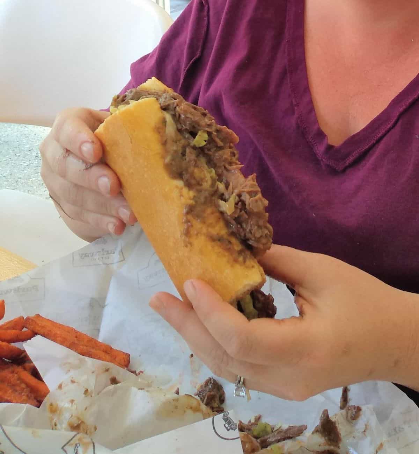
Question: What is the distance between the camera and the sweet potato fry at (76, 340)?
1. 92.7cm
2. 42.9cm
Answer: 2

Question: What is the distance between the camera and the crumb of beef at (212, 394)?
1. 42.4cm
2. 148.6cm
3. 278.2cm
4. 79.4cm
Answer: 1

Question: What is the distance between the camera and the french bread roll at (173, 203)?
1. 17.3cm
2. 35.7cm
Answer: 2

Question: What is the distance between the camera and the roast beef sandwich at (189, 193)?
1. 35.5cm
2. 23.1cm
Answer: 1

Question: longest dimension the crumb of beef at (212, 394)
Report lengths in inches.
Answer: 0.9in.

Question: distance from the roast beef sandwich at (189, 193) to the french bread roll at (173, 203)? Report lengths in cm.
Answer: 1.0cm.

